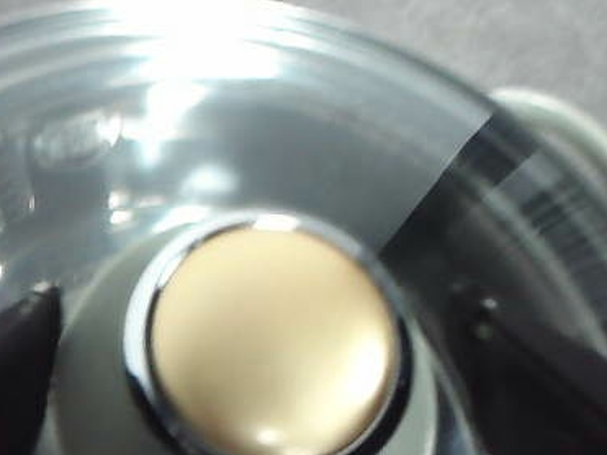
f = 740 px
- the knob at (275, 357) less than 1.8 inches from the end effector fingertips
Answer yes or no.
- yes
